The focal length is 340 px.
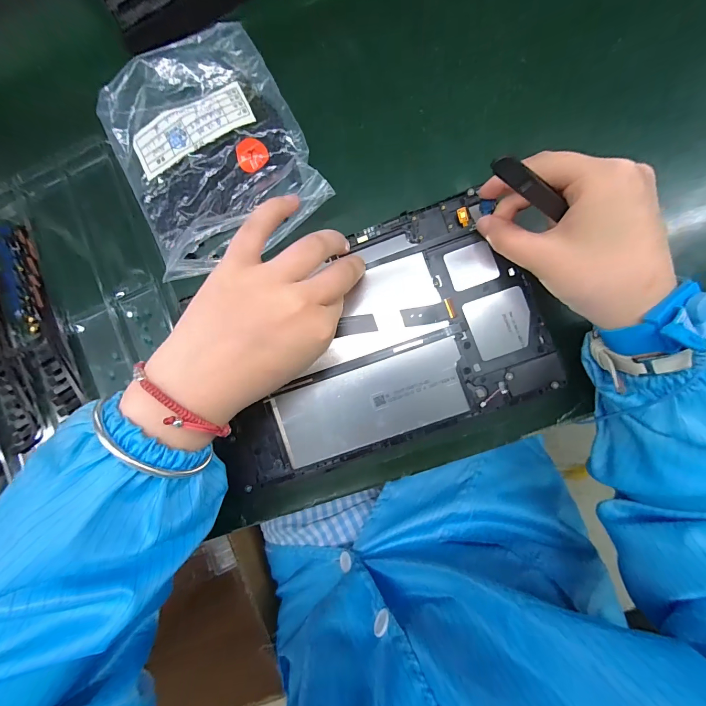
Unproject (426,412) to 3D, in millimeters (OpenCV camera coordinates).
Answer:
(50, 41, 231)

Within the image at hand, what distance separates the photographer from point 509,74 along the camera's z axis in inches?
10.64

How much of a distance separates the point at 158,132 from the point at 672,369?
0.379 meters

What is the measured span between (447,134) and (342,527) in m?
0.424

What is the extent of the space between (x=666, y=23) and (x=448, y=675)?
19.58 inches

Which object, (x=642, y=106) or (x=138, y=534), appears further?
(x=642, y=106)

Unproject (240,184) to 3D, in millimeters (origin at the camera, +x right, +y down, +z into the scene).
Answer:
(-89, -133, 268)

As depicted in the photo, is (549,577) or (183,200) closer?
(183,200)

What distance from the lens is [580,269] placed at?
17.8cm

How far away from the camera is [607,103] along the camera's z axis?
0.256 metres

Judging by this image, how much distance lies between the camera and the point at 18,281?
11.15 inches

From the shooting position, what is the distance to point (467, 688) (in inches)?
8.35

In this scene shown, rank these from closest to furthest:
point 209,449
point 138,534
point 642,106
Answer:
point 138,534
point 209,449
point 642,106

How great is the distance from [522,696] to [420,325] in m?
0.229

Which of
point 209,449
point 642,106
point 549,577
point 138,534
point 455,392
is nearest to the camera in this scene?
point 138,534

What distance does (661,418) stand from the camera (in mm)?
190

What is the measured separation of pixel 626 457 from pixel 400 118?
0.298 meters

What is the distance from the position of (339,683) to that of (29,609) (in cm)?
20.8

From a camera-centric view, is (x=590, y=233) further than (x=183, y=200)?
No

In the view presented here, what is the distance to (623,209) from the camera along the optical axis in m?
0.164

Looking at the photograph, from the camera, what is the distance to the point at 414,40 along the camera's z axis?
0.279m

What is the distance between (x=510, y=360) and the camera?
8.96 inches

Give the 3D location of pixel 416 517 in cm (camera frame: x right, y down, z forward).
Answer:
(7.2, 18.5, 38.0)
